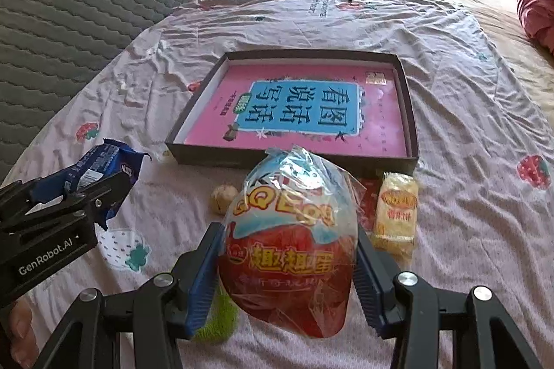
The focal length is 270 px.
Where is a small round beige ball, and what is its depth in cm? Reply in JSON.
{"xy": [223, 198], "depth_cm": 27.1}
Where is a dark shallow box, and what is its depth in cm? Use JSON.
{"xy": [237, 153], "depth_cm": 30.0}
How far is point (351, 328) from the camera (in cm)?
17.5
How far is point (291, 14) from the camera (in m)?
0.60
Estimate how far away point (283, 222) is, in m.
0.08
